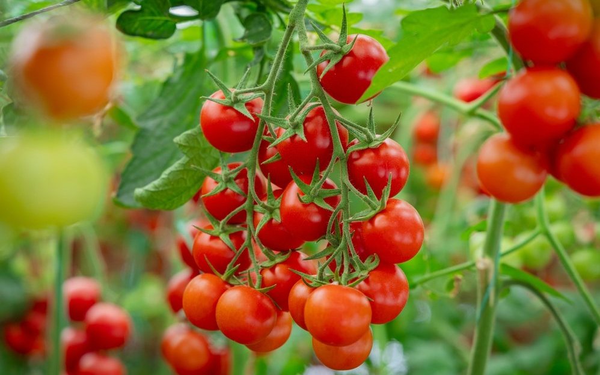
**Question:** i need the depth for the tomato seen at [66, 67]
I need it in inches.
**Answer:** about 9.8 inches

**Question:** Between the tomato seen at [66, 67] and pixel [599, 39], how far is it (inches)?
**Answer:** about 9.9 inches

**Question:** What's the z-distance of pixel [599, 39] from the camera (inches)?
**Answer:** about 15.7 inches

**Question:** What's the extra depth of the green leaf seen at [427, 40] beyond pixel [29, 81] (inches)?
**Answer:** about 6.3 inches

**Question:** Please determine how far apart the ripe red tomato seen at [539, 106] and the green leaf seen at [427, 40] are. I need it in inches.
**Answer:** about 2.3 inches

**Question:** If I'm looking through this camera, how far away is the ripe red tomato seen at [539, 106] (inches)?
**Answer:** about 15.6 inches

